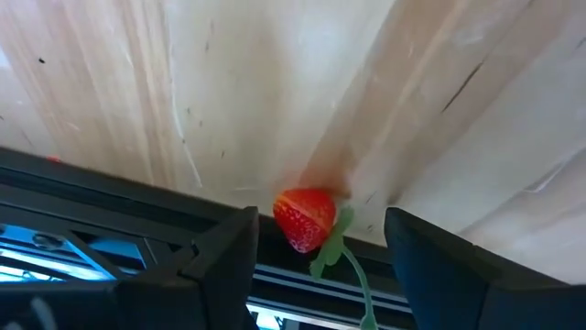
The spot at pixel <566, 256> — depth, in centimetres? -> 12.0 centimetres
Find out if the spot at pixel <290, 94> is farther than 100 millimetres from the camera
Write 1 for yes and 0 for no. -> 0
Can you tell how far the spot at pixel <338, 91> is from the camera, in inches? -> 2.9 inches
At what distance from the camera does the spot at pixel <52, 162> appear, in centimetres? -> 11.3 centimetres
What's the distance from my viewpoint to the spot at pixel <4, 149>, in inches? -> 4.4 inches
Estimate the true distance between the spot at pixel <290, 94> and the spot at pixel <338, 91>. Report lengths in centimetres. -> 1.2 centimetres
